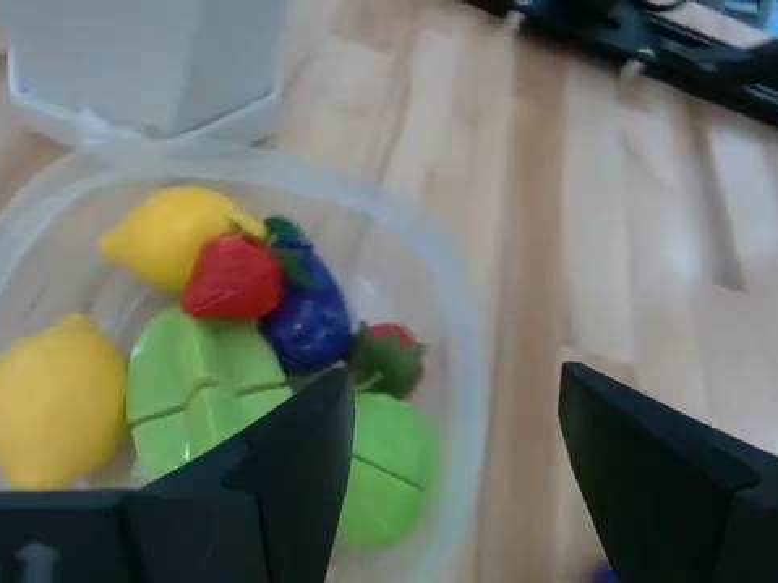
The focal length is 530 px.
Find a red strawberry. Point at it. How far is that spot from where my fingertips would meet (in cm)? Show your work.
Where the fingertips would meet: pixel (453, 389), depth ≈ 11.0 cm
Red strawberry: pixel (230, 277), depth ≈ 17.1 cm
Ahead = object depth − fingertip depth = 17.1 − 11.0 = 6.1 cm
Right of the fingertips ≈ -6.7 cm
Down from the fingertips ≈ -2.6 cm
Straight-line distance = √(ahead² + right² + down²) = √(6.1² + (-6.7)² + (-2.6)²) = 9.4 cm
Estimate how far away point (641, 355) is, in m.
0.284
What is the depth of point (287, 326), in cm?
19.0
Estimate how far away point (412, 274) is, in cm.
26.9
